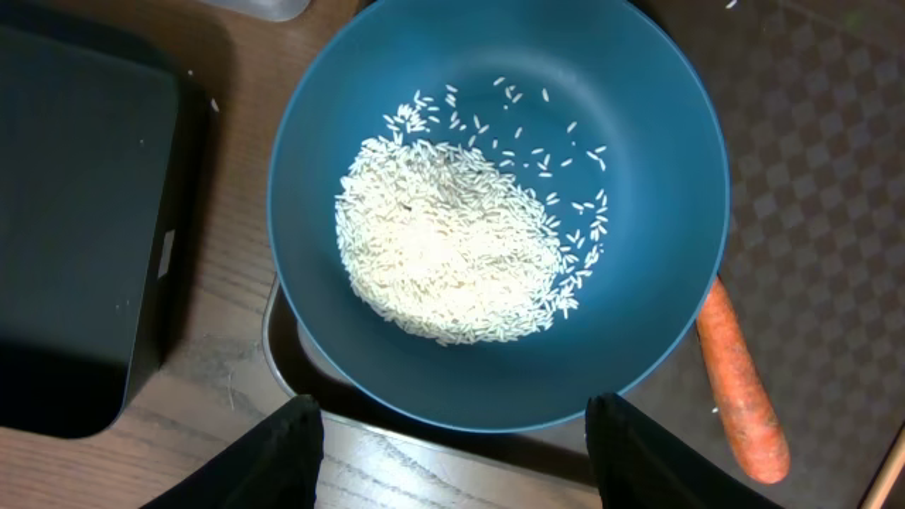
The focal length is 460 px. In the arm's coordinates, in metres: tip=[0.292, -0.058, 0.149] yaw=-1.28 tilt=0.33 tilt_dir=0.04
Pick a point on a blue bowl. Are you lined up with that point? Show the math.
Blue bowl: pixel (583, 48)
Spot straight below the gripper: (430, 281)
Error right in the picture: about 0.070 m
Error up in the picture: about 0.114 m
Picture right, in the arm's axes = (cos(yaw), sin(yaw)) = (cos(-1.28), sin(-1.28)) = (0.287, -0.958)
Picture up, in the arm's axes = (-sin(yaw), cos(yaw)) = (0.958, 0.287)
Move = error right * picture right + error up * picture up = 0.070 * (0.287, -0.958) + 0.114 * (0.958, 0.287) = (0.129, -0.034) m
Goal = tip + move = (0.292, -0.058) + (0.129, -0.034) = (0.421, -0.092) m
Length of the move = sqrt(0.129^2 + (-0.034)^2) = 0.133 m
Lined up (within 0.02 m)? 0.133 >= 0.02, so no
